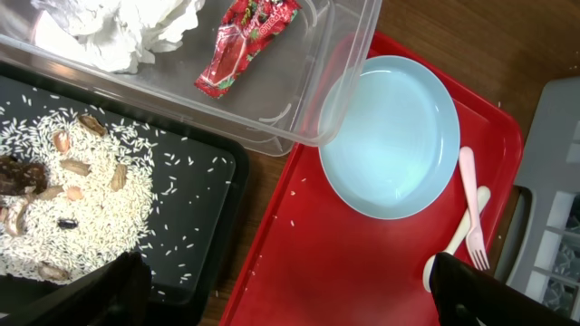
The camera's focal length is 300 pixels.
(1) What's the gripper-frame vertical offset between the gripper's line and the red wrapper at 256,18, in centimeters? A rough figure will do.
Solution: Looks like 7 centimetres up.
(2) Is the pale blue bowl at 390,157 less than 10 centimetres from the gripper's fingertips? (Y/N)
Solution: N
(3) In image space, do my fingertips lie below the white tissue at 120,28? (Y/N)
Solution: Y.
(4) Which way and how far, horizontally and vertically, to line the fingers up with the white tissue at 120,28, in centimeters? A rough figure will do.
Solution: That's 15 centimetres left and 7 centimetres up.
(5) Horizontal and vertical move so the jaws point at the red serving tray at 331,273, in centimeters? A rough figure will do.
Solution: Correction is 5 centimetres right and 19 centimetres down.
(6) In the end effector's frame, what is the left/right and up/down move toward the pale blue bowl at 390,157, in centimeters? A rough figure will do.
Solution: It's 12 centimetres right and 7 centimetres down in the gripper's frame.
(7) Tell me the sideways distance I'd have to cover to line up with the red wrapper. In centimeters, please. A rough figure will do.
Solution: I'd say 3 centimetres left.
